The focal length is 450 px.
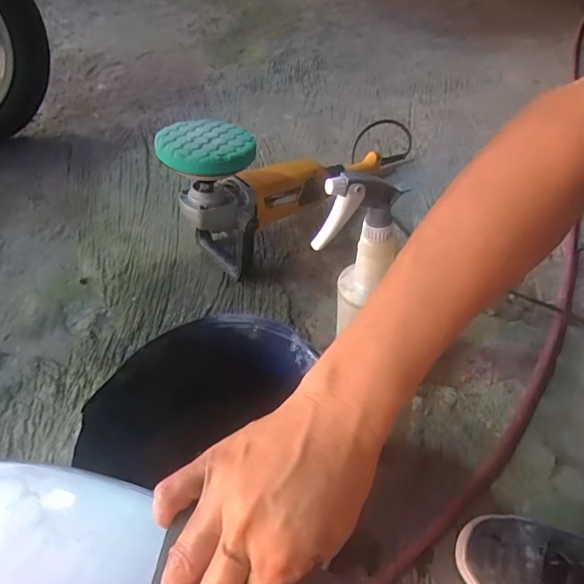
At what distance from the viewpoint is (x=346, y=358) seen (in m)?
0.266

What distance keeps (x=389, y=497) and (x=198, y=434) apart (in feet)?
0.867

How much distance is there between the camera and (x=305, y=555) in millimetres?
227

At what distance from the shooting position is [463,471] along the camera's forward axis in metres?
0.547

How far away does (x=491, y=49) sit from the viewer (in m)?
1.328

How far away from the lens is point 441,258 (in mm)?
272

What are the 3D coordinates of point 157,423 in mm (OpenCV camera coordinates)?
(-116, 113, 386)

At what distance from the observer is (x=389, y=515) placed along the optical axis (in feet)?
1.682

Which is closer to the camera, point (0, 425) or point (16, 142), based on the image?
point (0, 425)

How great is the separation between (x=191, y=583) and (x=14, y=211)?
90.4cm

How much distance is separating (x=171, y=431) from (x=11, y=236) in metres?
0.691

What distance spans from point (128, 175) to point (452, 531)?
2.852ft

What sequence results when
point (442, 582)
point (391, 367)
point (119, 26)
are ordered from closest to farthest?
point (391, 367), point (442, 582), point (119, 26)

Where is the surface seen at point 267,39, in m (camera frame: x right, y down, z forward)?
(-0.076, -0.791, 1.402)

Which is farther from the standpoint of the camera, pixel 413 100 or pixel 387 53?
pixel 387 53

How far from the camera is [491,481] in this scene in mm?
541

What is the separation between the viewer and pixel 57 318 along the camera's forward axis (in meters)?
0.737

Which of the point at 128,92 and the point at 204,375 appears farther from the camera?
the point at 128,92

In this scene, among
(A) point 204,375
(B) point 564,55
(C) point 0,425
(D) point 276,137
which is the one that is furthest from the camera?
(B) point 564,55

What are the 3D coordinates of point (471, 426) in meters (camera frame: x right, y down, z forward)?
(0.234, 0.176, 0.585)

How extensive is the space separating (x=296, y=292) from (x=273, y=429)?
48.1 cm

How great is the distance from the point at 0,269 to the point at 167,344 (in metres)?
0.587

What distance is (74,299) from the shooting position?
76.2 centimetres
